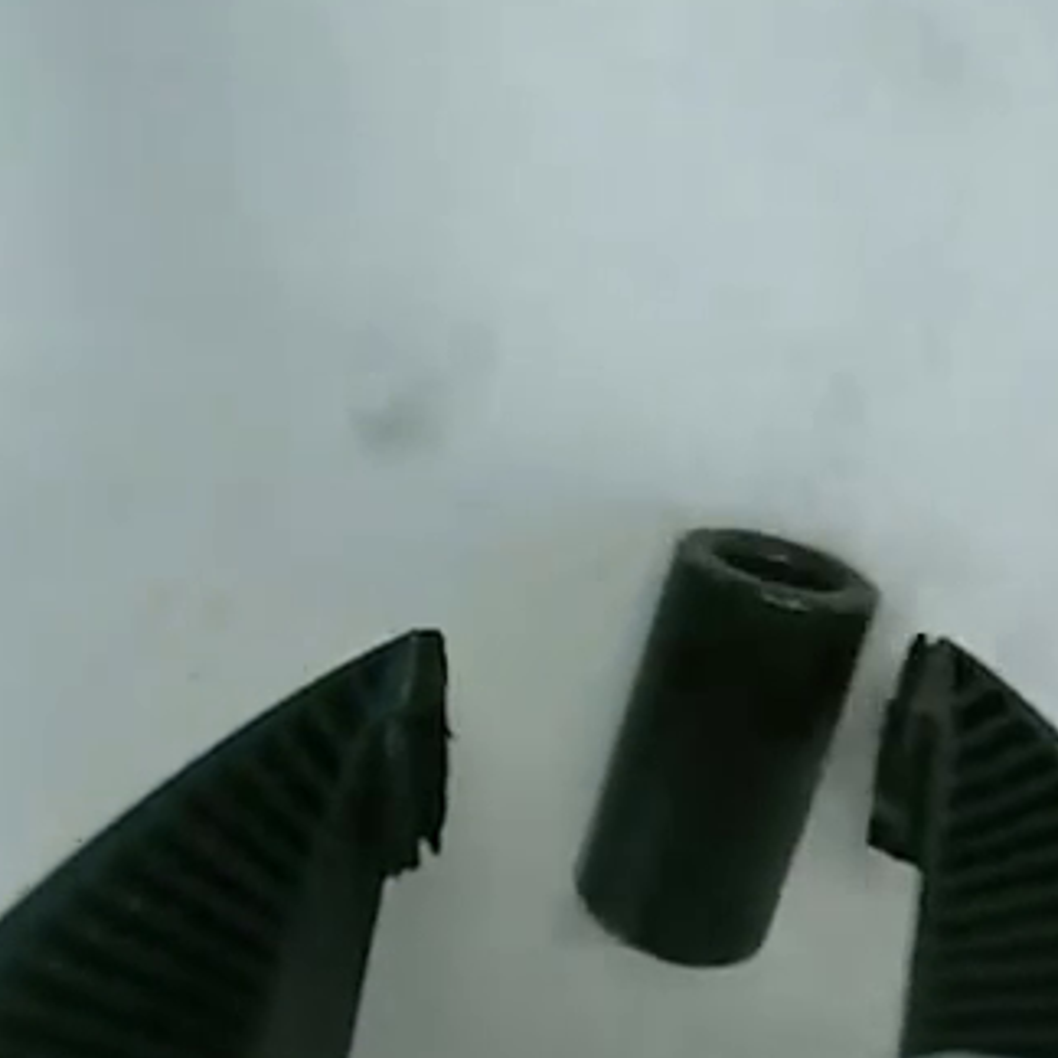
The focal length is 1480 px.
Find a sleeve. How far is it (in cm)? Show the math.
Location: (726, 739)
Opposite edges: (650, 955), (789, 540)
Size in pixels = √((789 − 650)² + (955 − 540)²) = 438 px
True size ≈ 4.3 cm
Depth = focal length × true size / size in pixels = 1480 × 4.3 / 438 = 14.5 cm
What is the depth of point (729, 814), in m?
0.139
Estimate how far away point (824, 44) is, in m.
0.133
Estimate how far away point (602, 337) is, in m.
0.147
